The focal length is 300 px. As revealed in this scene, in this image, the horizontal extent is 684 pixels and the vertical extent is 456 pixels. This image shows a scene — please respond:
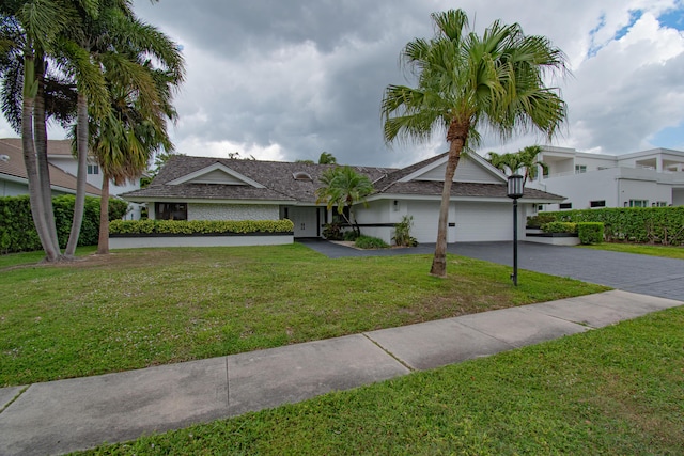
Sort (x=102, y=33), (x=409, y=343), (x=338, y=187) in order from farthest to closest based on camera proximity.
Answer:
1. (x=338, y=187)
2. (x=102, y=33)
3. (x=409, y=343)

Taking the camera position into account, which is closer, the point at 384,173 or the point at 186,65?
the point at 186,65

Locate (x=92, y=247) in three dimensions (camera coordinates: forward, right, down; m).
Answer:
(14.66, -12.17, 0.94)

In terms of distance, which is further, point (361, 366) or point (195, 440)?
point (361, 366)

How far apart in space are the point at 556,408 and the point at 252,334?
342 centimetres

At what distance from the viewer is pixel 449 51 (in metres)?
6.73

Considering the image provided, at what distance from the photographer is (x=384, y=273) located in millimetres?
7707

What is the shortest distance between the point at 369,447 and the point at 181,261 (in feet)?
31.7

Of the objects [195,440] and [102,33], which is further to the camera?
[102,33]

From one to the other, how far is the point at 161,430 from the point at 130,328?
2.48m

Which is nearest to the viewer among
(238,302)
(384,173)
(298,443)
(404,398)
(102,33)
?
(298,443)

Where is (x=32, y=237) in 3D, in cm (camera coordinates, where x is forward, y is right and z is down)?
(1300, -1338, 42)

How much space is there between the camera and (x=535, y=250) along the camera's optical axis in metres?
13.6

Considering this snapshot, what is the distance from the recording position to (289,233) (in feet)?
54.6

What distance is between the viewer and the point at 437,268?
7547 mm

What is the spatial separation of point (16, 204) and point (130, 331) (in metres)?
13.6

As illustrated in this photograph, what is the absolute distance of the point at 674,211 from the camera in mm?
15289

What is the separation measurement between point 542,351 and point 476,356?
0.81 m

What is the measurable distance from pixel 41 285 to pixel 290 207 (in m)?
15.3

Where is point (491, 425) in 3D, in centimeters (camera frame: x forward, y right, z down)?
(231, 115, 152)

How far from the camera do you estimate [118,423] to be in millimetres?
2379

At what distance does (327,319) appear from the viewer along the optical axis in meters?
4.70

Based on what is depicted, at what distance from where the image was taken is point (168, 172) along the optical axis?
19156mm
